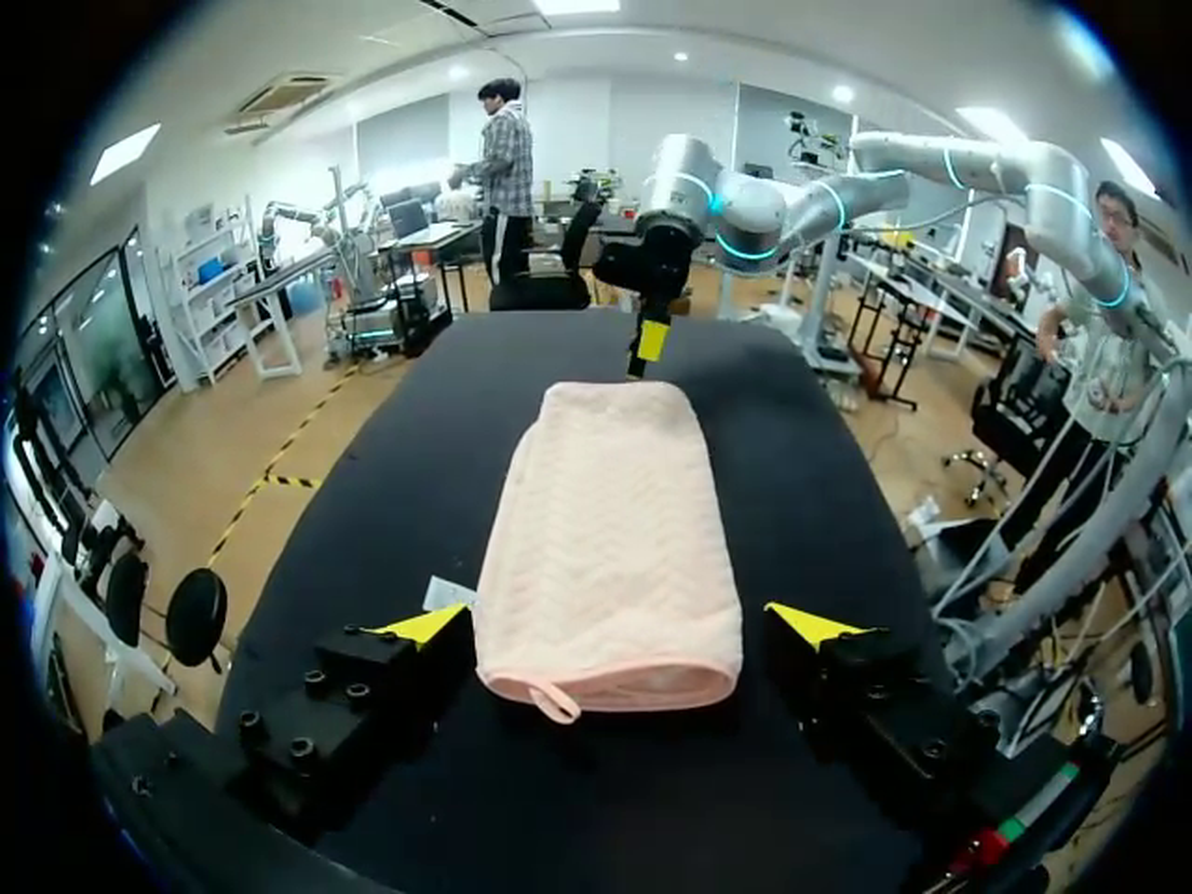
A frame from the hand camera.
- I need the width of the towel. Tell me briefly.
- Probably around 19.7 centimeters.
